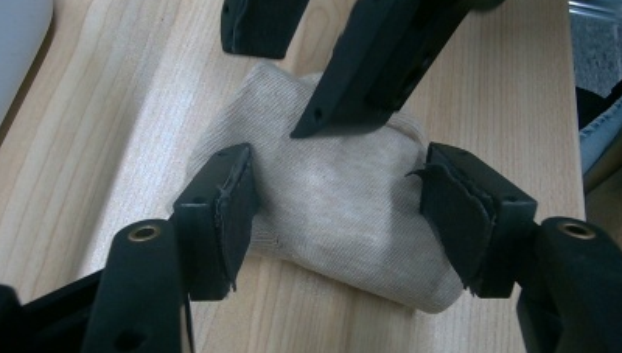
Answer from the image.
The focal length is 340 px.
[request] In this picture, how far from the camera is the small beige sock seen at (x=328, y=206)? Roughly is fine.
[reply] 10 cm
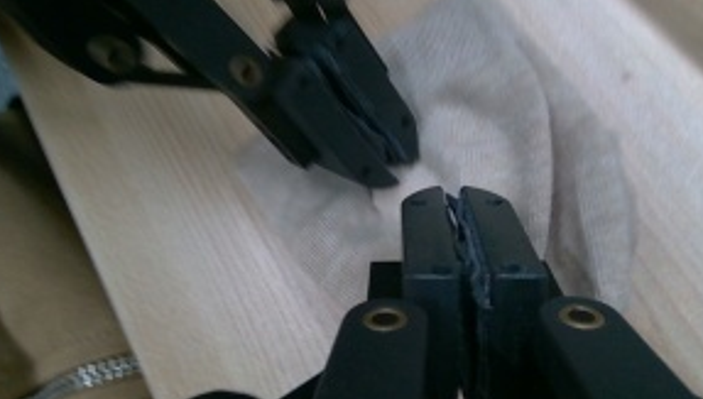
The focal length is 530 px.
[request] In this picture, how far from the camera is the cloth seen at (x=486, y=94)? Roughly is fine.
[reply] 13 cm
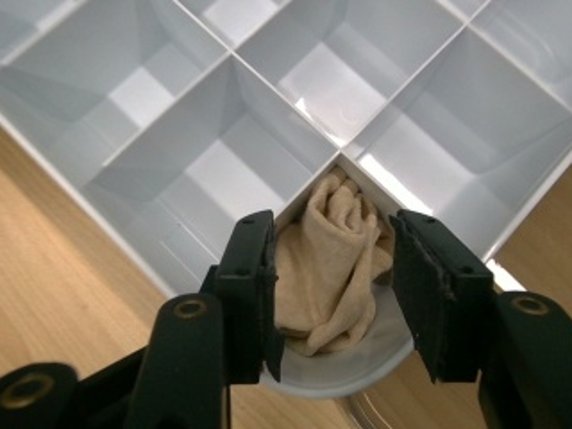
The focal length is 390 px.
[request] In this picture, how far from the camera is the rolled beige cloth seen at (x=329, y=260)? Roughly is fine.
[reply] 14 cm
